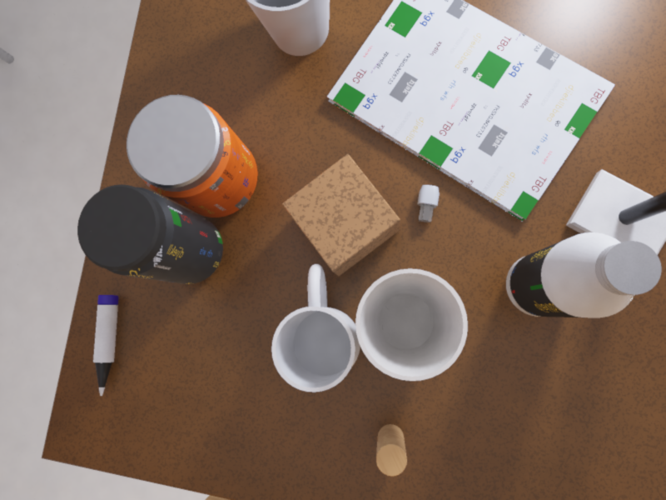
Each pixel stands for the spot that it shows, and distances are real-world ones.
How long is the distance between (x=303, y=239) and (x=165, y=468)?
9.84 inches

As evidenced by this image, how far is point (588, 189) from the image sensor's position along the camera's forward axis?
0.46 meters

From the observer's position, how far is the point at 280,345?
412 mm

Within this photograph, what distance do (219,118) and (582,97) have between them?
0.33 meters

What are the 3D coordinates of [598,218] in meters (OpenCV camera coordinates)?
(0.234, -0.027, 0.445)

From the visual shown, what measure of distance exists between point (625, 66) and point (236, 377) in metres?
0.47

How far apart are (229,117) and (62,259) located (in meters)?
1.25

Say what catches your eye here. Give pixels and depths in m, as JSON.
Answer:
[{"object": "jar", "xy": [191, 156], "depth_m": 0.389}, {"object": "book", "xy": [471, 98], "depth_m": 0.474}, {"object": "bottle", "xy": [583, 277], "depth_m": 0.311}, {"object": "mug", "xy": [315, 341], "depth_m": 0.469}]

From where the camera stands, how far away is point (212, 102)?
51.3 centimetres

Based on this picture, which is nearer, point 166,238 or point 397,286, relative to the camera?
point 166,238

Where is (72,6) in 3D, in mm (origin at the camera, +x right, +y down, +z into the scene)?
(-834, -781, 1626)

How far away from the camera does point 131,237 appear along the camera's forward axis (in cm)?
35.6

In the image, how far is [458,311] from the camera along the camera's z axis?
369mm

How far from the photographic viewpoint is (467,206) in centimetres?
47.4

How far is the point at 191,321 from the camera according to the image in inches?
19.21

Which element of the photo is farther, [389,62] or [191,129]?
[389,62]

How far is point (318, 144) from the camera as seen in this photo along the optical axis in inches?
19.54

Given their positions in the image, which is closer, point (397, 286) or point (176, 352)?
point (397, 286)
